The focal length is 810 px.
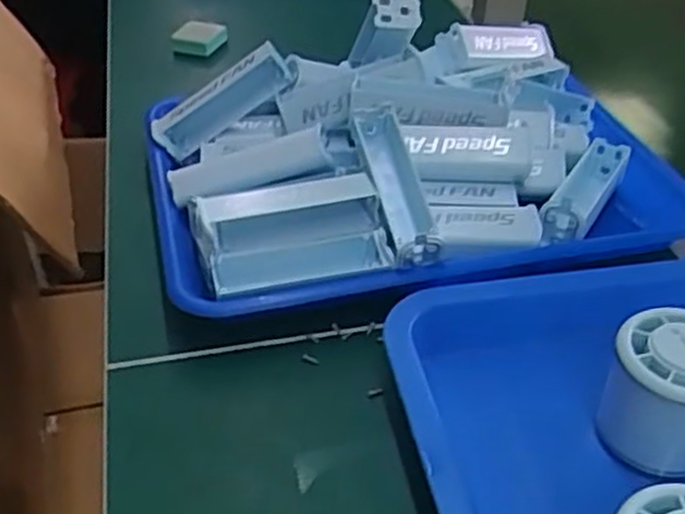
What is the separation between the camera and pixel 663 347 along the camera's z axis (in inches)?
14.20

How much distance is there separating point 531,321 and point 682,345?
83mm

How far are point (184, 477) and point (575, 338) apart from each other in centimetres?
21.0

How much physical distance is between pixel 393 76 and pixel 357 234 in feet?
0.436

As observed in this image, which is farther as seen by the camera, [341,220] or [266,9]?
[266,9]

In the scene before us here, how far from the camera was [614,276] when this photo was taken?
443mm

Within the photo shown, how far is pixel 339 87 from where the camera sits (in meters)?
0.540

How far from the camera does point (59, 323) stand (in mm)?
947

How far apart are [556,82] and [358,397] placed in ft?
1.029

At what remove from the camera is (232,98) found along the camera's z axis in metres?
0.557

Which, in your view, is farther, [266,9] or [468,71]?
[266,9]

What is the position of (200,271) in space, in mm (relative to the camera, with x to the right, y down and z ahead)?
(-82, 8, 472)

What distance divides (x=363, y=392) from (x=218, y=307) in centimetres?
8.8

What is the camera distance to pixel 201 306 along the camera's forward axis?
0.428 m

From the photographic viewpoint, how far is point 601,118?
60.2 cm

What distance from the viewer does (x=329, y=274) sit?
0.443 m

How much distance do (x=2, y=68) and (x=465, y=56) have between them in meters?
0.355

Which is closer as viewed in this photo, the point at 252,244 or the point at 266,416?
the point at 266,416

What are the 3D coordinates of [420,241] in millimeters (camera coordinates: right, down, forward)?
(42, -8, 438)

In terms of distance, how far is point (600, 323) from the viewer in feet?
1.405

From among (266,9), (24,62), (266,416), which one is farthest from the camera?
(266,9)

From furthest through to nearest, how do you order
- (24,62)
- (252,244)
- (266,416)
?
1. (24,62)
2. (252,244)
3. (266,416)

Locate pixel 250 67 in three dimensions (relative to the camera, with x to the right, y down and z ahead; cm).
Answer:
(-6.1, -12.6, 54.2)
